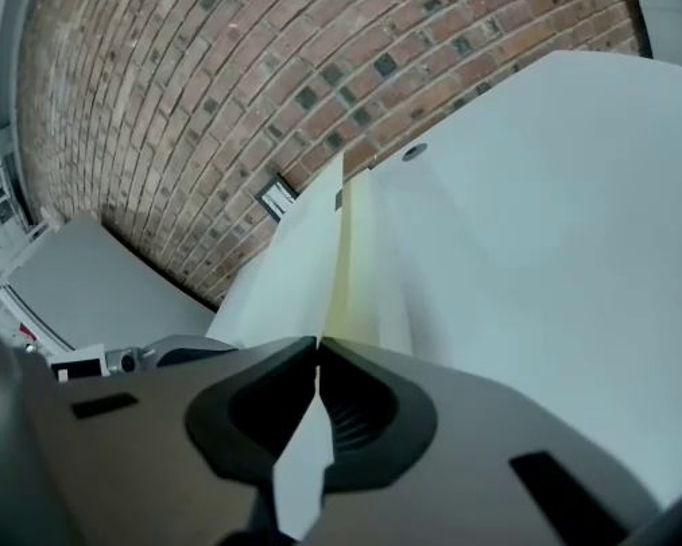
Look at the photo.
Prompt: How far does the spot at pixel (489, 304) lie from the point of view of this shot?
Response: 146 mm

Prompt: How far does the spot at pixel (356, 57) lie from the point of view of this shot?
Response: 285 mm

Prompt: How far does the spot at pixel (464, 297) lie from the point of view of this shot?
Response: 165 mm

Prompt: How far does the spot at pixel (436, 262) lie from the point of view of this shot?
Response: 206 mm

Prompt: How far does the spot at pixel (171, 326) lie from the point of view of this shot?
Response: 744 mm

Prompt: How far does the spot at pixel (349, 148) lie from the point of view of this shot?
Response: 440 mm

